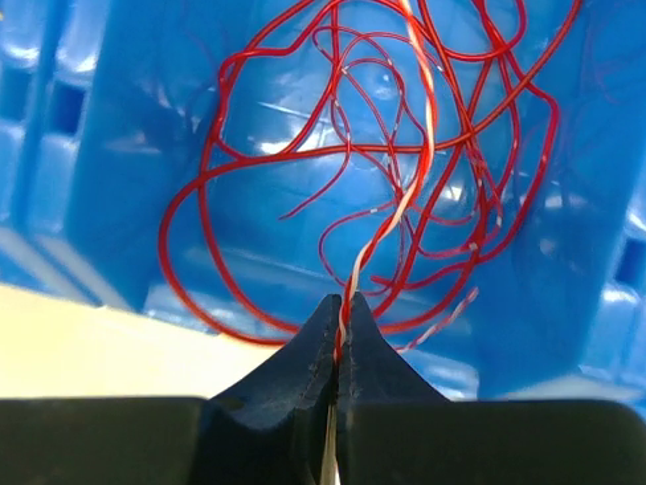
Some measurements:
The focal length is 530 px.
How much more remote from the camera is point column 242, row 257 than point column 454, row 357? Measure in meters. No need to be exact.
~0.04 m
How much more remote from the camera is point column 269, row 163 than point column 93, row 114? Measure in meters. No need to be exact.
~0.10 m
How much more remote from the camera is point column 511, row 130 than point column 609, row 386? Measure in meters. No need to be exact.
~0.09 m
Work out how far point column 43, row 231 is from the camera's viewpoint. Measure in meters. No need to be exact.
~0.13 m
